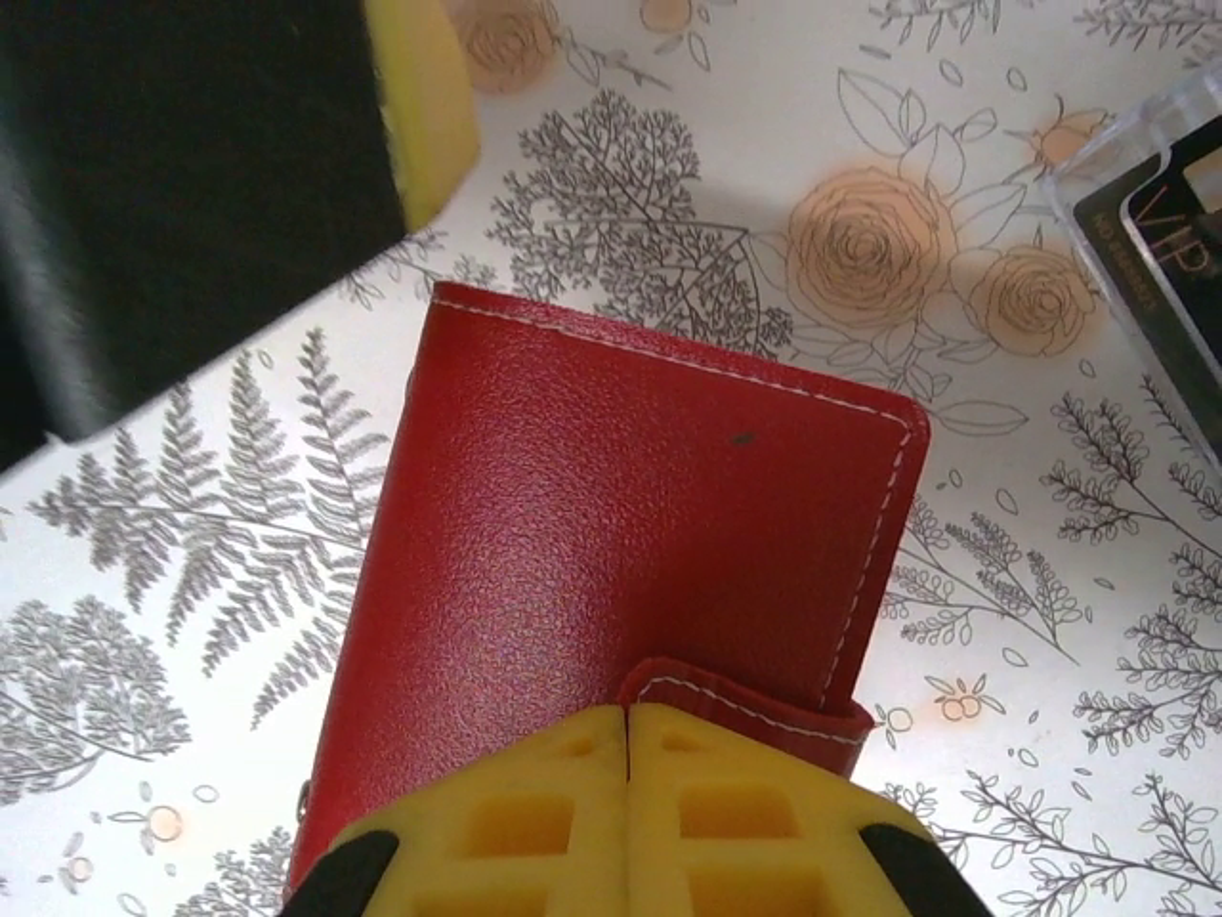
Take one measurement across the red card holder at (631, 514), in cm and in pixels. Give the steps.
Real size ≈ 7.4 cm
Opposite edges: (361, 581), (850, 696)
Size in pixels = √((850 - 361)² + (696 - 581)²) = 502 px
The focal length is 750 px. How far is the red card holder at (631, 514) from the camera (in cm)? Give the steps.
Distance from the camera = focal length × real size / size in pixels = 750 × 7.4 / 502 = 11.1 cm
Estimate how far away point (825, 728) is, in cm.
10.0
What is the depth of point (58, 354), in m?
0.06
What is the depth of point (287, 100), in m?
0.07
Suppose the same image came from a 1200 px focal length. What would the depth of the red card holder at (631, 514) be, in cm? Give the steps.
Distance from the camera = focal length × real size / size in pixels = 1200 × 7.4 / 502 = 17.7 cm
